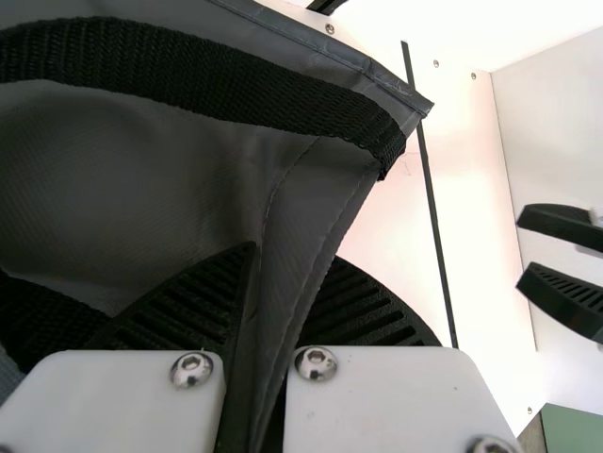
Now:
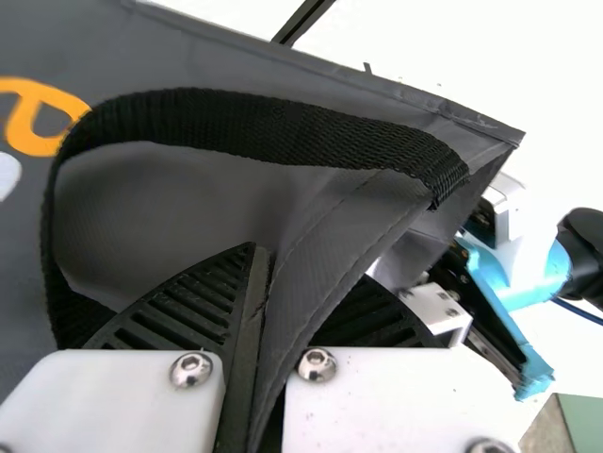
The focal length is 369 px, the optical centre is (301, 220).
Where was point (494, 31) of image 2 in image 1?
[544, 24]
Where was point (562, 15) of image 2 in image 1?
out of view
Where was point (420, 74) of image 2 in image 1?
[457, 62]
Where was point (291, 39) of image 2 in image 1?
[331, 6]
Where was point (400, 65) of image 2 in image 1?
[439, 50]
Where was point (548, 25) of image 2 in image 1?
out of view
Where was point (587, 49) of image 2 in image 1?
out of view
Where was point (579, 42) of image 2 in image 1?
out of view
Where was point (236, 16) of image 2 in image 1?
out of view
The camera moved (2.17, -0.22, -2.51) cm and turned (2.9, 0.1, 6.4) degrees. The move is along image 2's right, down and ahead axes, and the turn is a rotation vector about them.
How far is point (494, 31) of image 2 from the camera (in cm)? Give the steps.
In image 1: (544, 24)
Lens distortion: small
Corrected for the turn = (544, 24) rotated by (-2.9, -0.1, -6.4) degrees = (515, 23)
Parallax in x = 515 - 494 = 21 px
Pixels from centre = 515 - 301 = 214 px
Depth = (focal length * move right - pixels from centre * move ahead) / parallax = (369 * 2.17 - 214 * (-2.51)) / 21 = (800.73 - (-537.14)) / 21 = 1337.87 / 21 = 63.7 cm
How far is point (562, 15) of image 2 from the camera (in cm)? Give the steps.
In image 1: out of view, so can't triangulate
Depth by eye ≈ 64.0 cm
